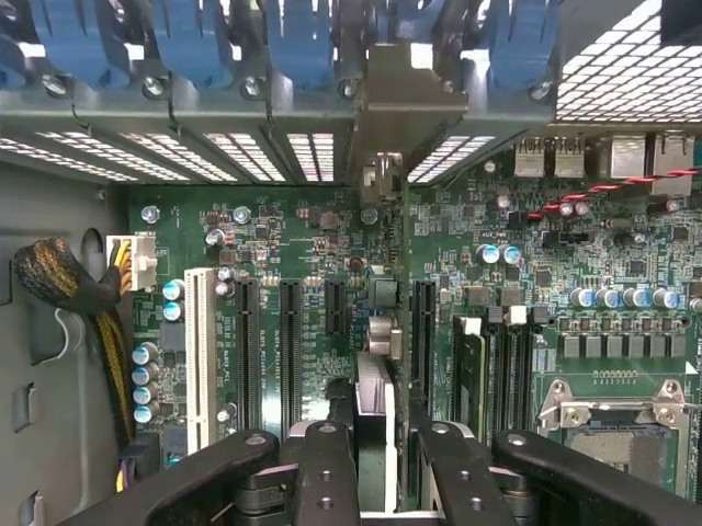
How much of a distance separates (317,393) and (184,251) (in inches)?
3.56

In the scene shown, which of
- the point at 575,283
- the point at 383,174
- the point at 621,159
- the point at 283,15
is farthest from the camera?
the point at 575,283

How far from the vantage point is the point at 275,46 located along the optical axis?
0.251 ft

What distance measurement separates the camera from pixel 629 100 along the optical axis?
0.458ft

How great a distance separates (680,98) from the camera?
137 millimetres

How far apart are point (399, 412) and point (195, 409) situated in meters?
0.109

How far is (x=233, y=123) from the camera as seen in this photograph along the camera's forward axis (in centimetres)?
9.7

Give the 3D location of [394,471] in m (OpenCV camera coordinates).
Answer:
(0.012, 0.056, 0.118)

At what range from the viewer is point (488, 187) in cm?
20.0

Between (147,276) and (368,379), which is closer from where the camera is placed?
(368,379)

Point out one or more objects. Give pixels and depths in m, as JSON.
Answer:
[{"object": "green motherboard", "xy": [547, 251], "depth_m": 0.203}, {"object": "gpu", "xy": [376, 378], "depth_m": 0.135}]

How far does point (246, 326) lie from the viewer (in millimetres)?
200

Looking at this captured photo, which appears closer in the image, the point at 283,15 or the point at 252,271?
the point at 283,15

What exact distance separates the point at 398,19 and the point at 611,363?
0.196 meters

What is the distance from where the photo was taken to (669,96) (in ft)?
0.445

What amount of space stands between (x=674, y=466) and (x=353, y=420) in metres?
0.190

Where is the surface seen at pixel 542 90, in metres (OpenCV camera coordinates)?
(0.041, -0.038, 0.090)

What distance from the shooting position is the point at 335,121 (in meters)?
0.095
